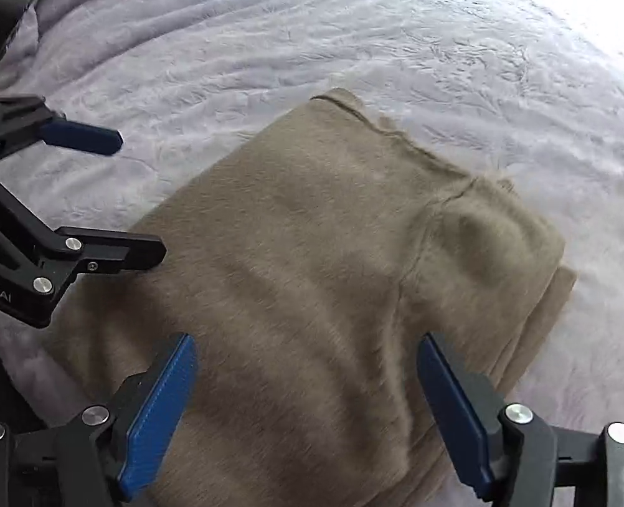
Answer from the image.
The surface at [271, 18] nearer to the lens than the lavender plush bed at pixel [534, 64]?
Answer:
no
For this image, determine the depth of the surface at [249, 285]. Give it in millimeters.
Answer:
172 mm
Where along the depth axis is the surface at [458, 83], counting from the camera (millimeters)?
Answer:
362 mm
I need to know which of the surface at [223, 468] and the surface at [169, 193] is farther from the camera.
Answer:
the surface at [169, 193]
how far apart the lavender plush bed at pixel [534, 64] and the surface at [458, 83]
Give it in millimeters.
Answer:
141 mm
